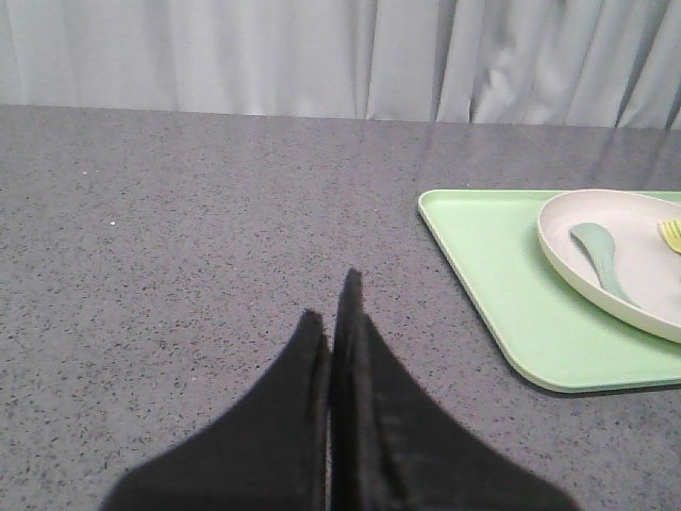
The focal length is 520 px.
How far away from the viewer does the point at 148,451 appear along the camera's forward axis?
28.6cm

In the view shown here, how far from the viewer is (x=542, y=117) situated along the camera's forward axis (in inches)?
32.27

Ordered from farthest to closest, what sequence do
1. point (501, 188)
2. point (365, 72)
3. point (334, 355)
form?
point (365, 72), point (501, 188), point (334, 355)

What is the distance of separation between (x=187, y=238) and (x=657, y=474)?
14.91 inches

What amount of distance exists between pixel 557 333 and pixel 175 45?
551 mm

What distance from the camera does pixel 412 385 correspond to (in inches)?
3.43

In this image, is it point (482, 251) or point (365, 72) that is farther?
point (365, 72)

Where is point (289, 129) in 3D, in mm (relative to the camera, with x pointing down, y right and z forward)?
(-136, -69, 695)

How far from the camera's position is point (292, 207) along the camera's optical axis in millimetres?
523

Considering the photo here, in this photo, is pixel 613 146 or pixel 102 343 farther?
pixel 613 146

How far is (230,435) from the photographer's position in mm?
69

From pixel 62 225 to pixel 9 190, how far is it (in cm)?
8.6

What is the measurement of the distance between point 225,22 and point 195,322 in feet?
1.43

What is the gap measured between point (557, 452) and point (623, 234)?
0.989ft

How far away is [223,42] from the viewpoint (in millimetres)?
670

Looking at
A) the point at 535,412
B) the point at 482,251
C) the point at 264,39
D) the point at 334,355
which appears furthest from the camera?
the point at 264,39

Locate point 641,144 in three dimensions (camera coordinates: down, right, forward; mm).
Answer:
(-133, 454, 797)

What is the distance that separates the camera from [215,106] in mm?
712

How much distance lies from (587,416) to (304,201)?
12.38 inches

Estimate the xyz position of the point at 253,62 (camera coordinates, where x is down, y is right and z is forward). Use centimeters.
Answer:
(-22.4, -11.6, 69.1)

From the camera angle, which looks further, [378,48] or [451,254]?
[378,48]

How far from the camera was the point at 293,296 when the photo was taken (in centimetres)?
40.7

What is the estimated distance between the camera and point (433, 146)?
702 millimetres
